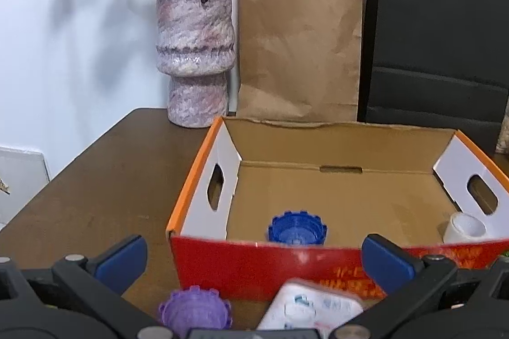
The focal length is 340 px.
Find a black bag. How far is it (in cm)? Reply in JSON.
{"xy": [441, 38], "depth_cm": 43.8}
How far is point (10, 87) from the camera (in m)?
0.73
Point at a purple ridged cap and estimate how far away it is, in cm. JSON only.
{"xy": [195, 312], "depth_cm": 22.5}
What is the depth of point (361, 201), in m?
0.39
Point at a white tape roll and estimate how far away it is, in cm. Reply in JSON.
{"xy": [464, 229], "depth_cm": 30.9}
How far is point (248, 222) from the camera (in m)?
0.35
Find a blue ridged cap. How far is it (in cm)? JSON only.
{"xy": [297, 228], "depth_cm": 32.1}
